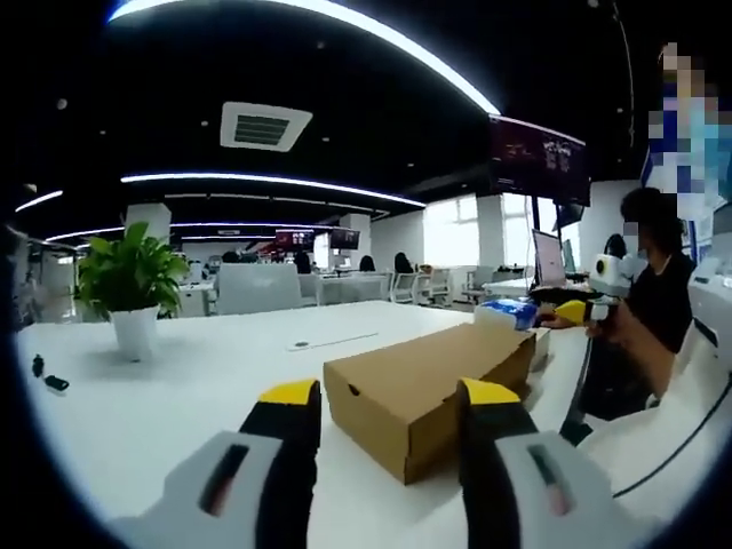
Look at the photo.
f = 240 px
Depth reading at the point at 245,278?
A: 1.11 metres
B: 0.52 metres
A
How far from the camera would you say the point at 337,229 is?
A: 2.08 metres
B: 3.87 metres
B
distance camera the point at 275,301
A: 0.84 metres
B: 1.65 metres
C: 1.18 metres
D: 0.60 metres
C
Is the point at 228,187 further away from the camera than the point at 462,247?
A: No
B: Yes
A
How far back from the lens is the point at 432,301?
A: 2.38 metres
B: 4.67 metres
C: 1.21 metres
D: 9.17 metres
B
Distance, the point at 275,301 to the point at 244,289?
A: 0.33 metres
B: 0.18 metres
B
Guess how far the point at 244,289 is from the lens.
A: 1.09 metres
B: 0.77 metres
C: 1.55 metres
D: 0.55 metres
A
